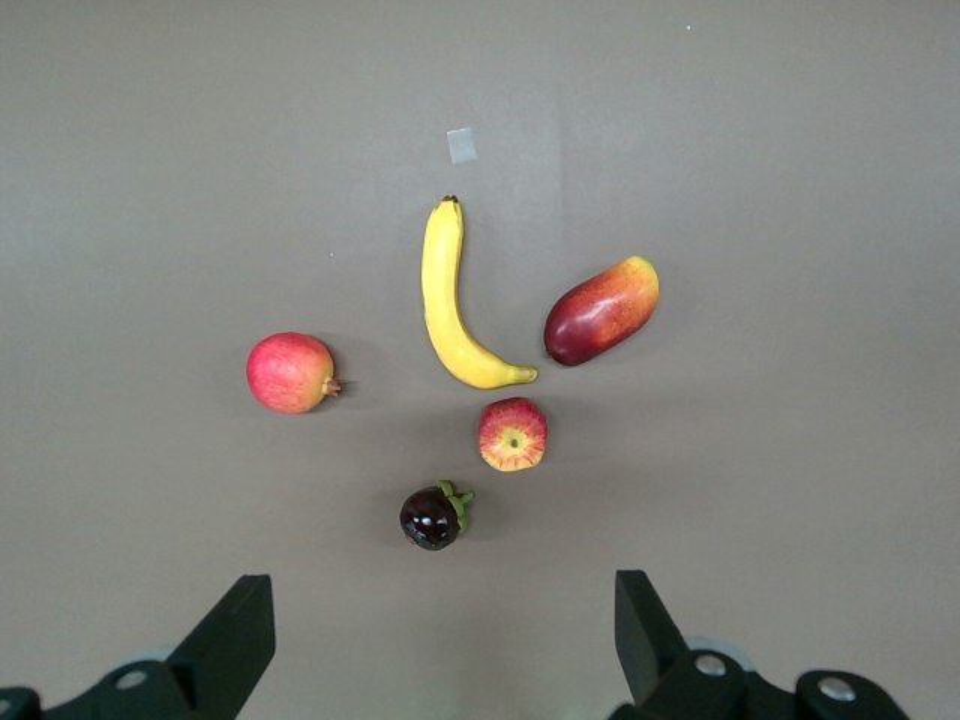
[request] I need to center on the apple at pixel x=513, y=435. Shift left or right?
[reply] My answer: right.
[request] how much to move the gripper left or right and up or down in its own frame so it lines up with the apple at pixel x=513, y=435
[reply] You'd move 3.6 cm to the right and 3.2 cm down.
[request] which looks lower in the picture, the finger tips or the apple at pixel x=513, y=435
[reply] In the picture, the finger tips appear lower than the apple at pixel x=513, y=435.
